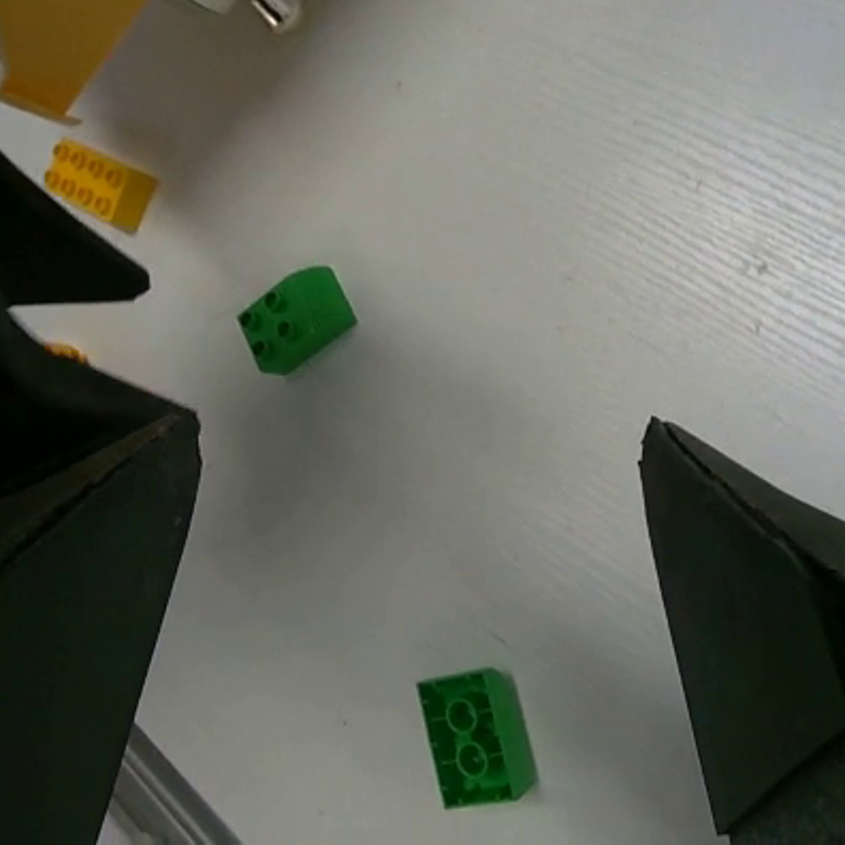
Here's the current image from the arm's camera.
Q1. What's the actual width across the green brick at pixel 476,726?
A1. 3.6cm

Q2. At what distance from the camera does the green brick at pixel 476,726 appear?
A2. 31.6cm

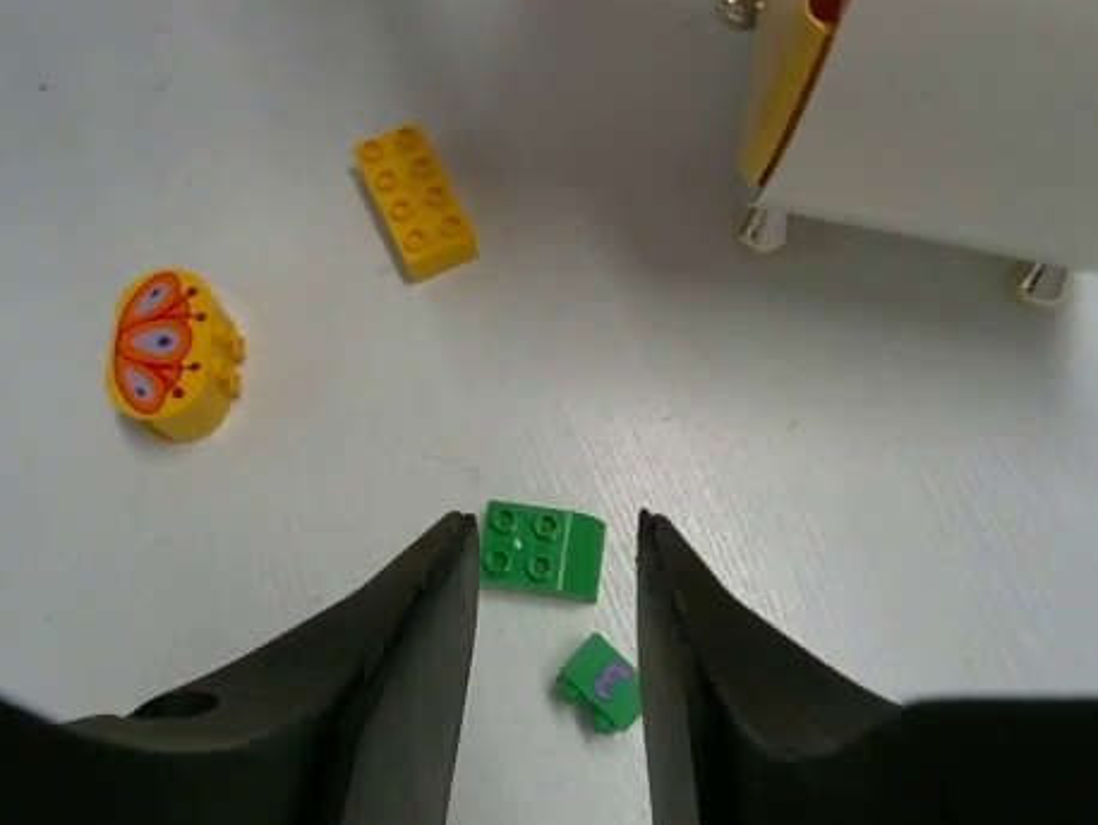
Q3. What's the actual width across the yellow-orange lego at pixel 432,236?
A3. 3.1cm

Q4. At what distance from the camera does the yellow-orange lego at pixel 432,236 appear?
A4. 39.6cm

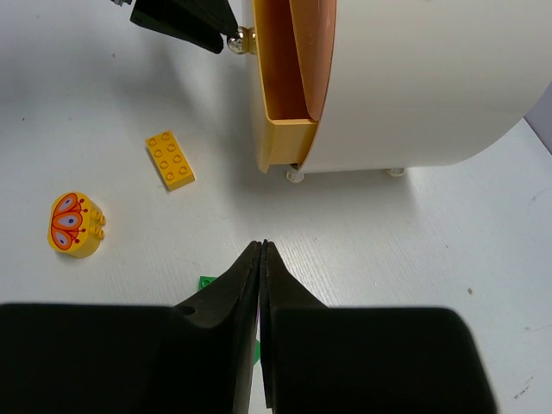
Q5. At what distance from the camera does the yellow-orange lego at pixel 167,155 appear?
A5. 38.0cm

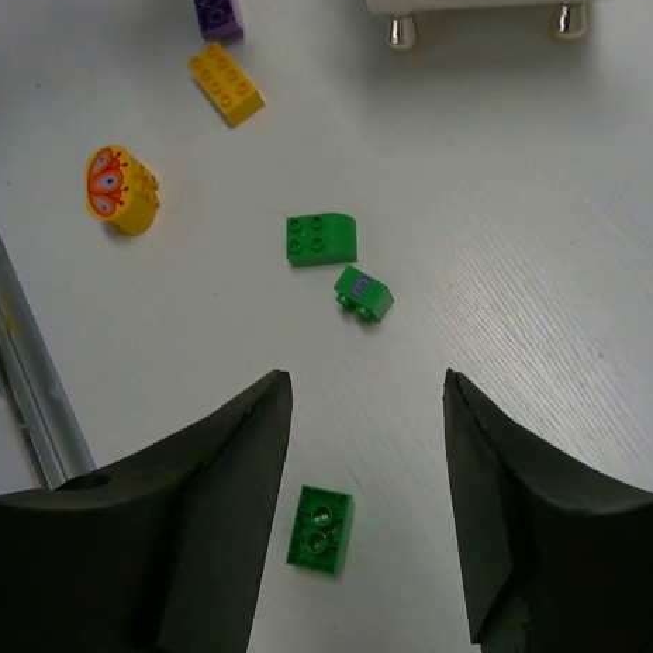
Q6. At what distance from the camera does the small green brick at pixel 320,238 appear?
A6. 38.2cm

